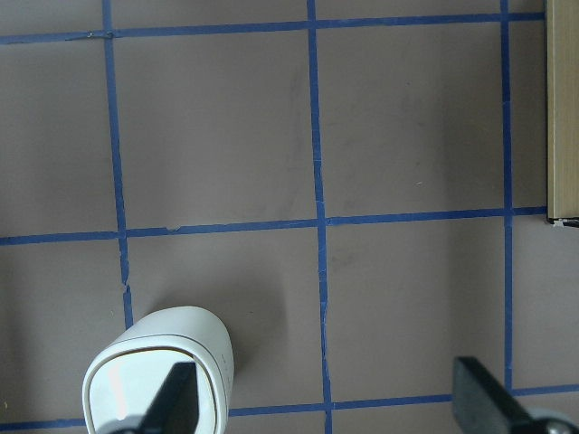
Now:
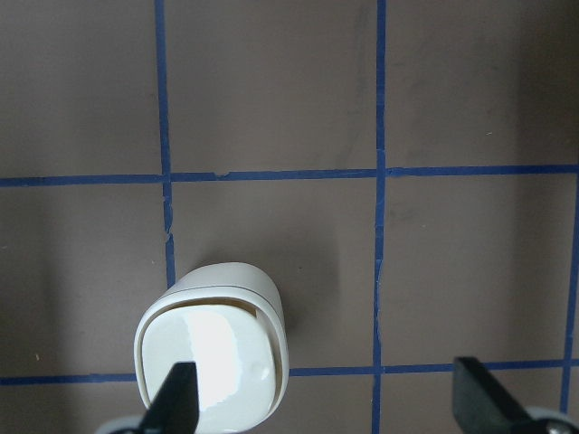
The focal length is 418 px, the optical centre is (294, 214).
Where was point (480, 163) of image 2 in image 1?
[413, 210]
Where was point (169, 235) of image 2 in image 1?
[126, 286]
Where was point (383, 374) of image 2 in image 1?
[333, 410]
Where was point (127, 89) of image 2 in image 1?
[84, 155]
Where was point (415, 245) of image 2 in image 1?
[357, 287]
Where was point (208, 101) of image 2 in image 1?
[159, 163]
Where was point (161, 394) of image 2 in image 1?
on the gripper
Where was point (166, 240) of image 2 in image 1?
[123, 291]
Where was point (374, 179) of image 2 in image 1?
[316, 228]
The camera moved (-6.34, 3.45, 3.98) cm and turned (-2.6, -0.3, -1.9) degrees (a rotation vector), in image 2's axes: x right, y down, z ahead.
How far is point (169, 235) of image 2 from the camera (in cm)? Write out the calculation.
In image 1: (126, 286)
Lens distortion: small
Corrected for the turn = (126, 286) rotated by (2.6, 0.3, 1.9) degrees = (128, 261)
Shift in x = 128 − 169 = -41 px
Pixels from centre = 128 − 294 = -166 px
Depth = (focal length × move right − pixels from centre × move ahead) / shift = (418 × (-6.34) − (-166) × 3.98) / (-41) = (-2650.12 − (-660.68)) / (-41) = -1989.44 / (-41) = 48.5 cm
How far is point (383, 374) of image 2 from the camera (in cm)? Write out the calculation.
In image 1: (333, 410)
Lens distortion: small
Corrected for the turn = (333, 410) rotated by (2.6, 0.3, 1.9) degrees = (328, 389)
Shift in x = 328 − 383 = -55 px
Pixels from centre = 328 − 294 = 34 px
Depth = (focal length × move right − pixels from centre × move ahead) / shift = (418 × (-6.34) − 34 × 3.98) / (-55) = (-2650.12 − 135.32) / (-55) = -2785.44 / (-55) = 50.6 cm
